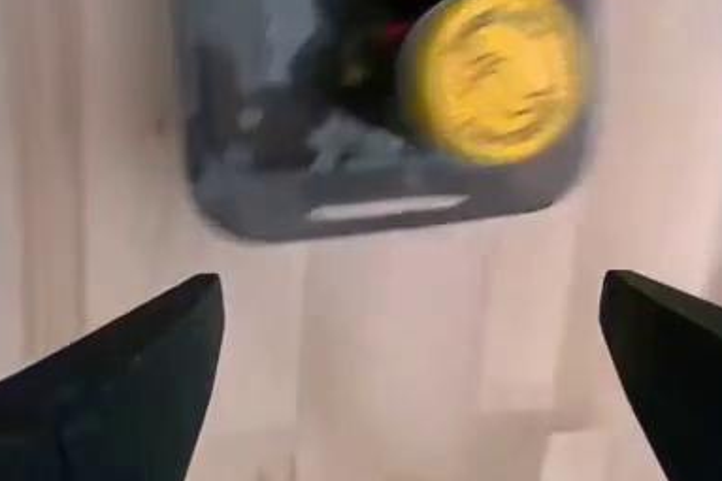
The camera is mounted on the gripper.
lateral and vertical fingertip move to the yellow-lidded brown jar at pixel (x=492, y=97) = right 2.6 centimetres and up 2.4 centimetres
gripper advance needed to reach the yellow-lidded brown jar at pixel (x=492, y=97) = 6.6 centimetres
